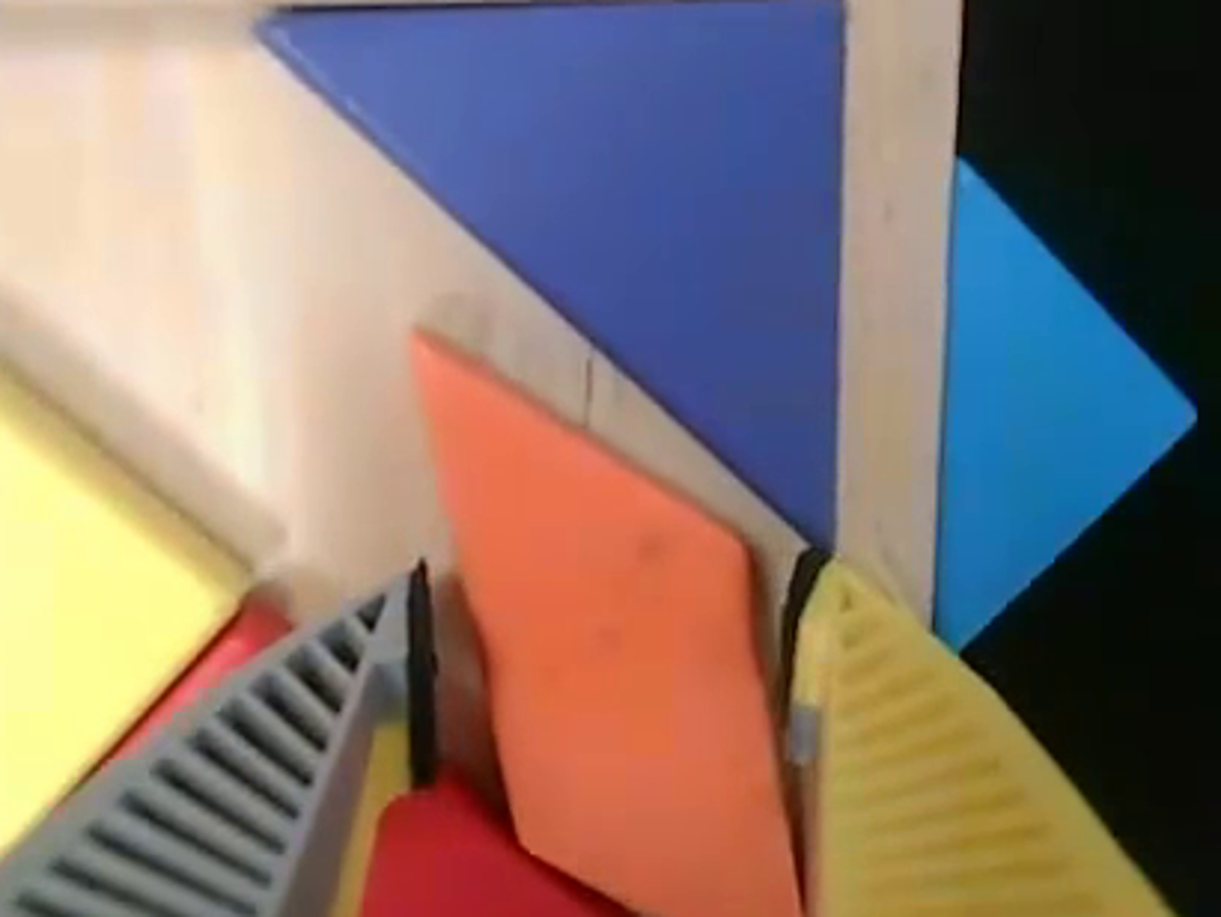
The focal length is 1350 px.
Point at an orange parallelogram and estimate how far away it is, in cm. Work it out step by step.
Pixel: (603, 558)
Edges: (482, 689), (771, 628)
Span in pixels = √((771 - 482)² + (689 - 628)²) = 295 px
Physical span ≈ 2.8 cm
Depth = focal length × physical span / span in pixels = 1350 × 2.8 / 295 = 12.8 cm
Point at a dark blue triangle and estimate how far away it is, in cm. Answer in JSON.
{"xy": [620, 159], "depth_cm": 11.9}
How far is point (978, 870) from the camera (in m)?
0.089
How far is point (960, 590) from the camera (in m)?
0.135
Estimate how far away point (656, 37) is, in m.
0.118
